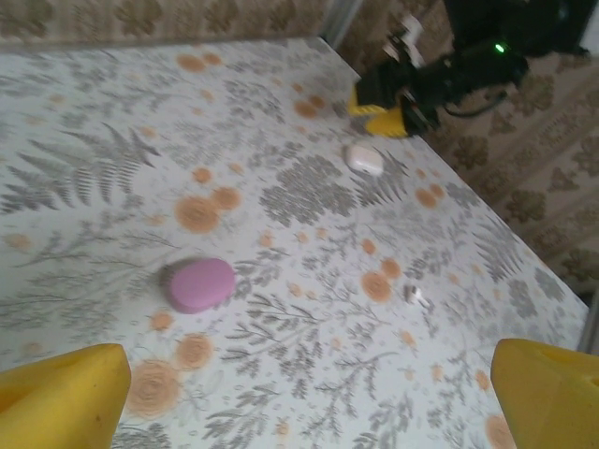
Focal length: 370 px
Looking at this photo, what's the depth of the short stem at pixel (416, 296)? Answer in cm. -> 43
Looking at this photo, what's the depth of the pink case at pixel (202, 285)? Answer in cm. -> 32
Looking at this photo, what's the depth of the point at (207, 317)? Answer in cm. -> 33
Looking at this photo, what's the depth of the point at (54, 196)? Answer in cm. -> 33
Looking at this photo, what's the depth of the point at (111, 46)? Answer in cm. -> 48
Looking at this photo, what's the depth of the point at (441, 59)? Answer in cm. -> 43
